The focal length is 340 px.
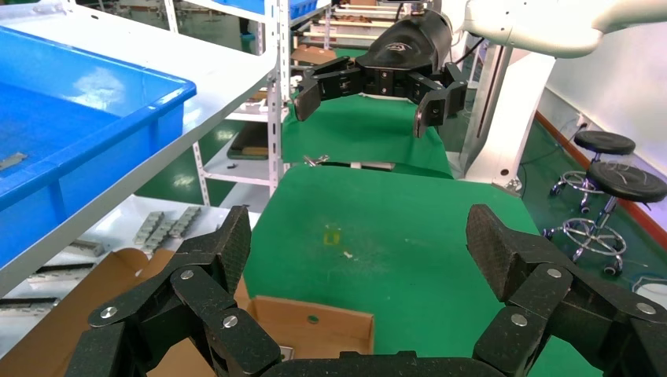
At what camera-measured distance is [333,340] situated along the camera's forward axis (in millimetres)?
493

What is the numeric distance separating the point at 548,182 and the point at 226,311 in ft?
10.016

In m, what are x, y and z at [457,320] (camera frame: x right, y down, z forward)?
(0.194, 0.201, 0.537)

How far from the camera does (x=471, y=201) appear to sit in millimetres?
812

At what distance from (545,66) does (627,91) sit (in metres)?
1.366

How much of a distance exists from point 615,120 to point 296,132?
2.450 metres

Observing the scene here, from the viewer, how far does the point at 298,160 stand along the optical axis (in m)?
1.517

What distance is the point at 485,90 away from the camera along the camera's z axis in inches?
70.92

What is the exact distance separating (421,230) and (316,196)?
250 millimetres

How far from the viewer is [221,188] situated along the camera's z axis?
2.161 metres

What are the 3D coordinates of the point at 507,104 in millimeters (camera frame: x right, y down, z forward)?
(873, -448, 1715)

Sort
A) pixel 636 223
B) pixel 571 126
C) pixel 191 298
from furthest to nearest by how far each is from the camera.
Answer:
pixel 571 126, pixel 636 223, pixel 191 298

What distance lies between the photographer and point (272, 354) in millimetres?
74

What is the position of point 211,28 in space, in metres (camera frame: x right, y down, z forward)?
(-1.370, -1.842, 3.808)

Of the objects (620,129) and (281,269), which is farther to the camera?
(620,129)

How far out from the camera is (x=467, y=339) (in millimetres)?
510

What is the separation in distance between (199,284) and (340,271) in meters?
0.530

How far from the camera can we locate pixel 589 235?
1.909 meters

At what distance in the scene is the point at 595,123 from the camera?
268.2cm

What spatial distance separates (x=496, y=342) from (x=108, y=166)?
33.9 cm

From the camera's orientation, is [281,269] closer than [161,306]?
No

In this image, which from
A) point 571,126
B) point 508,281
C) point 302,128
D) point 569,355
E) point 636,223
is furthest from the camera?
point 571,126

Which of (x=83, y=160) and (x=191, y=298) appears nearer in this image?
(x=191, y=298)
